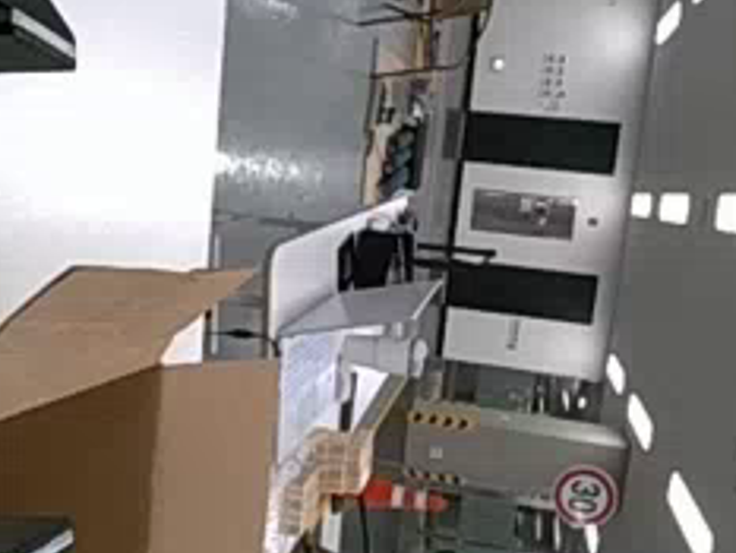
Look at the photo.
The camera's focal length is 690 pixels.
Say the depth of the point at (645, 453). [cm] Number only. 666
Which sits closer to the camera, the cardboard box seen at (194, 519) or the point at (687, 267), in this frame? cardboard box seen at (194, 519)
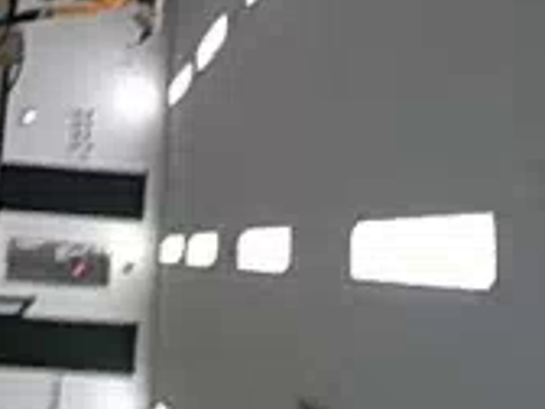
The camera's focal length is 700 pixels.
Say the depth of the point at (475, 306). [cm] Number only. 311
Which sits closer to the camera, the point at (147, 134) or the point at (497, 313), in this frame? point at (497, 313)
